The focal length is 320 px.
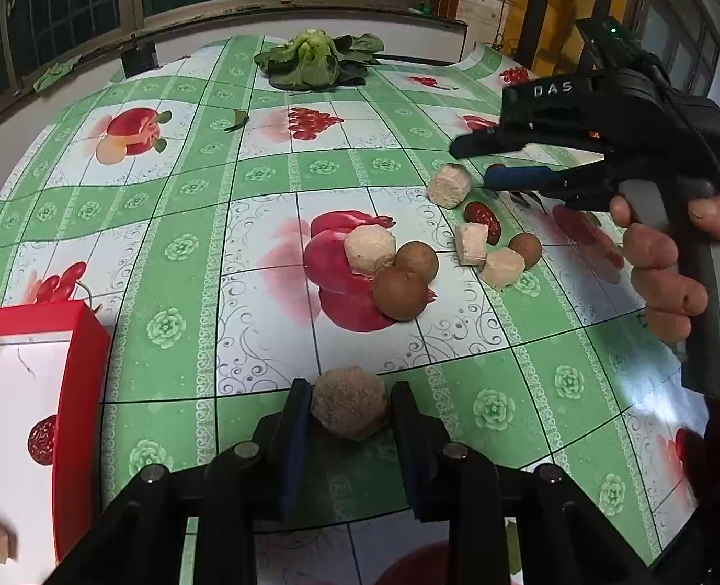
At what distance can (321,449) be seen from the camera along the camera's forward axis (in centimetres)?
11.3

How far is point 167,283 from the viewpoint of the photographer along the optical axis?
0.509ft

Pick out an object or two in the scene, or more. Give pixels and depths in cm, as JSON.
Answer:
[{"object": "fruit-print tablecloth", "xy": [187, 277], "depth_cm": 15.9}, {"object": "fuzzy tan ball", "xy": [350, 401], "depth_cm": 10.7}, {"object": "red box", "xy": [86, 371], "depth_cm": 9.8}]

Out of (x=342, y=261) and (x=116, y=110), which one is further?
(x=116, y=110)

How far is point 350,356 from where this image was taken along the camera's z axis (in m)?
0.139

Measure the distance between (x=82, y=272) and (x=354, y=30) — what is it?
51.57 inches

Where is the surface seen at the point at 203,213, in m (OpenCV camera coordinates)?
(-0.104, -0.054, 0.193)

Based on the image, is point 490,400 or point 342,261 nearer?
point 490,400

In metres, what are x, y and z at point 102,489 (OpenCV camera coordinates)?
(-0.110, 0.083, 0.085)

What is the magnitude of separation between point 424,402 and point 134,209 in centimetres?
23.6

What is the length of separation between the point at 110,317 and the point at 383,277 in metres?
0.148

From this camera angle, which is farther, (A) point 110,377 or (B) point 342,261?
(B) point 342,261

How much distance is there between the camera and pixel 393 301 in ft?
0.461

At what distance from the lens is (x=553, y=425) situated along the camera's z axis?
123 mm

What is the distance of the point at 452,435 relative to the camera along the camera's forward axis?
0.120 meters

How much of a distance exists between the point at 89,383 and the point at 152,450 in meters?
0.041

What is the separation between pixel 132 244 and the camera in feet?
0.567

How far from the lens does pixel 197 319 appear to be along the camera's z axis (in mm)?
143
